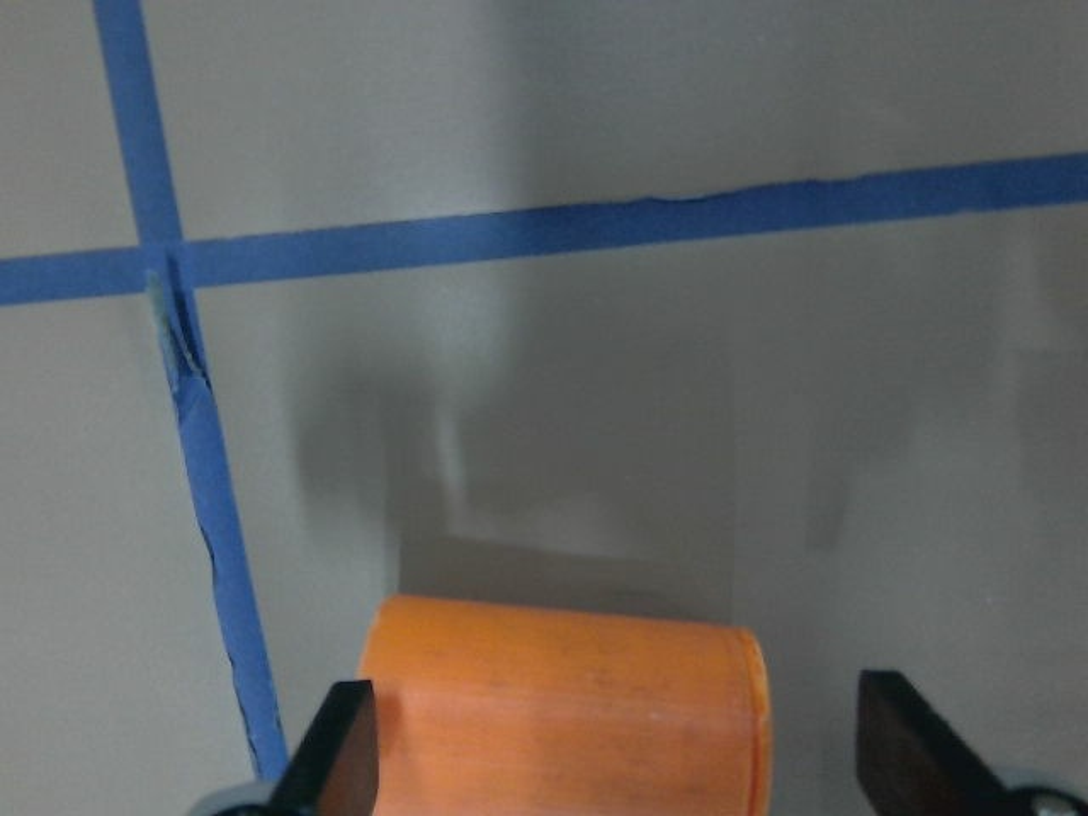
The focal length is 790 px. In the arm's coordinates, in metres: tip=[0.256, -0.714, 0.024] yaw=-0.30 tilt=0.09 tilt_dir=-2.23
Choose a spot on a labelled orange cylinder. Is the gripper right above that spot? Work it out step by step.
Labelled orange cylinder: at (519, 713)
Where the gripper would land: (609, 693)
Gap right in the image ≈ -0.018 m
Gap up in the image ≈ 0.002 m
Image right, in the arm's axes = (cos(yaw), sin(yaw)) = (cos(-0.30), sin(-0.30)) = (0.955, -0.296)
Image up, in the arm's axes = (-sin(yaw), cos(yaw)) = (0.296, 0.955)
Move = gap right * image right + gap up * image up = -0.018 * (0.955, -0.296) + 0.002 * (0.296, 0.955) = (-0.017, 0.007) m
New position = tip + move = (0.256, -0.714) + (-0.017, 0.007) = (0.239, -0.707) m
Length of the move = sqrt((-0.017)^2 + 0.007^2) = 0.018 m
Lined up (within 0.02 m)? 0.018 < 0.02, so yes
